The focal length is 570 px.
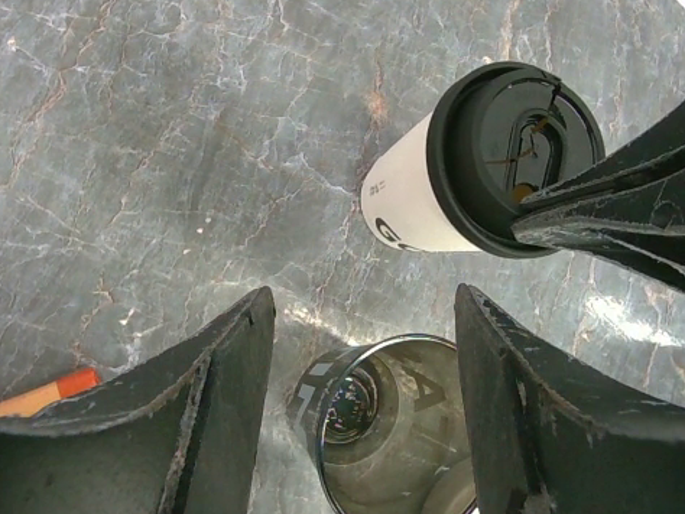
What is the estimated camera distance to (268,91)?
0.333m

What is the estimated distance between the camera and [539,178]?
0.235m

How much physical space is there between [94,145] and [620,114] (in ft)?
1.235

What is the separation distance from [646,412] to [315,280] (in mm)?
271

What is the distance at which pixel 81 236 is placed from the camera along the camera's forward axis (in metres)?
0.294

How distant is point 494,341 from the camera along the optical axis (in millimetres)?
103

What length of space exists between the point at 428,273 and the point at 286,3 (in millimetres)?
189

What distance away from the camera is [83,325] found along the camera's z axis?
29.1cm

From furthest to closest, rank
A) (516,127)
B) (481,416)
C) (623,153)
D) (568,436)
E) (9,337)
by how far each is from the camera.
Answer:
(9,337), (516,127), (623,153), (481,416), (568,436)

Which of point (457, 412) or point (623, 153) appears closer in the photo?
point (623, 153)

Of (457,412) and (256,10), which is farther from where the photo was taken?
(256,10)

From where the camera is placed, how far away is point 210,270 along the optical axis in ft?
1.032

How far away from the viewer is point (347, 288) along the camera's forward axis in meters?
0.341

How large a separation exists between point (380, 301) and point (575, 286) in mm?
154

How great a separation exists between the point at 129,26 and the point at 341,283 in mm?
186

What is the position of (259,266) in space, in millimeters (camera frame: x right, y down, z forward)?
(-47, 5, 324)

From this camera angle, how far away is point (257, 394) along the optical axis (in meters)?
0.132

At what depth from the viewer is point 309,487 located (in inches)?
12.78

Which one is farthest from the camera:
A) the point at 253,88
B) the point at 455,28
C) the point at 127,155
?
the point at 455,28

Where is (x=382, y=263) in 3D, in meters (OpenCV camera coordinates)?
(0.025, 0.004, 0.350)

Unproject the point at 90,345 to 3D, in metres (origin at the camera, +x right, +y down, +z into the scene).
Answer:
(-0.126, 0.044, 0.292)

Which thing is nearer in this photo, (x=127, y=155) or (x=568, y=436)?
(x=568, y=436)

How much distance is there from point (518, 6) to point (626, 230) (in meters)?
0.294
